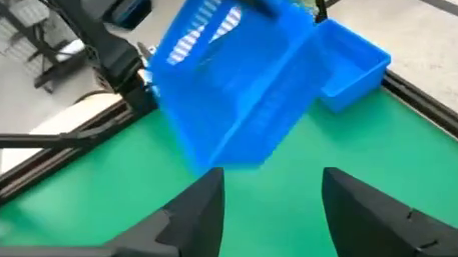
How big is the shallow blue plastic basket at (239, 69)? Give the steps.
True size ≈ 11.6 cm
Edge pixels: (179, 135), (289, 2)
Size in the image = √((289 − 179)² + (135 − 2)²) = 173 px
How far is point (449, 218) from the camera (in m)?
0.379
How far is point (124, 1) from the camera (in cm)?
22.2
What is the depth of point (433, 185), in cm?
40.8
